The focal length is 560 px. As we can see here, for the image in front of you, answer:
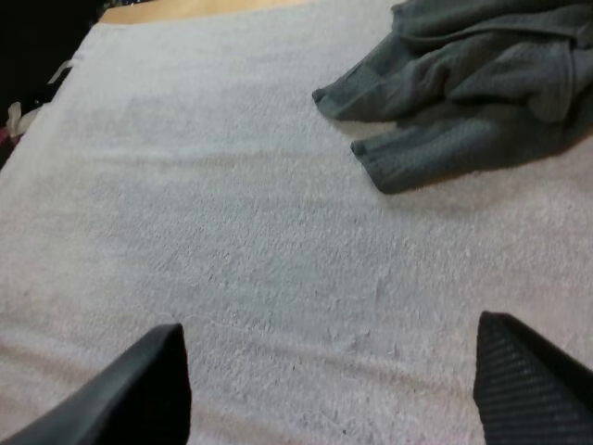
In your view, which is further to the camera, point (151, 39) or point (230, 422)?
point (151, 39)

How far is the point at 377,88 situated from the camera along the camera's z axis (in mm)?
526

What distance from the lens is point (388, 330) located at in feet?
1.389

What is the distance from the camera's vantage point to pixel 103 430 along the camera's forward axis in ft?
0.239

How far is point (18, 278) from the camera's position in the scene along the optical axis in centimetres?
62.6

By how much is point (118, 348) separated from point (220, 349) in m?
0.112

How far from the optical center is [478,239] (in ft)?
1.422

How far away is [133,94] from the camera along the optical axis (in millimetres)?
727

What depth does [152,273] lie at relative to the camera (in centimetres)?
55.6

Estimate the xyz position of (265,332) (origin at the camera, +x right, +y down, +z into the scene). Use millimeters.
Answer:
(-31, 83, 466)

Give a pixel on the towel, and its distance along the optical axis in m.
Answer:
(473, 92), 0.451 m

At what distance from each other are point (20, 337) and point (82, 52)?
472 millimetres

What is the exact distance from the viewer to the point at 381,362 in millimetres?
412

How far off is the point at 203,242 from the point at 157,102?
23.5 cm

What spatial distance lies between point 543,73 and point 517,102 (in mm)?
29

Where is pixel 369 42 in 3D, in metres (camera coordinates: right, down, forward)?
(0.068, -0.197, 0.588)

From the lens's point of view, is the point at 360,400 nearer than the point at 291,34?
Yes

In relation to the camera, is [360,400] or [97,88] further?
[97,88]
